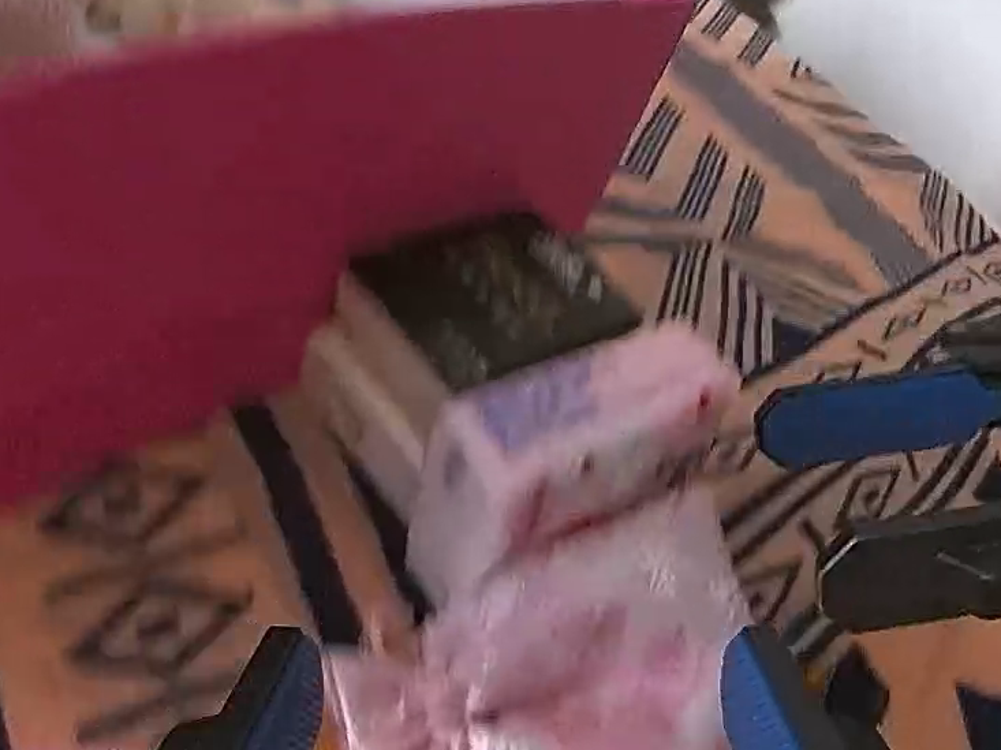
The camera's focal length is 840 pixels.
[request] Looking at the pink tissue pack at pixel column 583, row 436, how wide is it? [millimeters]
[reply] 34 millimeters
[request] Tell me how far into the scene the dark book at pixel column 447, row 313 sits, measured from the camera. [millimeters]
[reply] 185 millimeters
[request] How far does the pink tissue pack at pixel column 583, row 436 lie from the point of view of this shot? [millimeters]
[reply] 163 millimeters
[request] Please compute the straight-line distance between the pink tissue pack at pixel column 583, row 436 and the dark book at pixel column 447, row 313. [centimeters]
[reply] 4.5 centimeters
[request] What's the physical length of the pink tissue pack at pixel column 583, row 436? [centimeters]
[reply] 7.9 centimeters
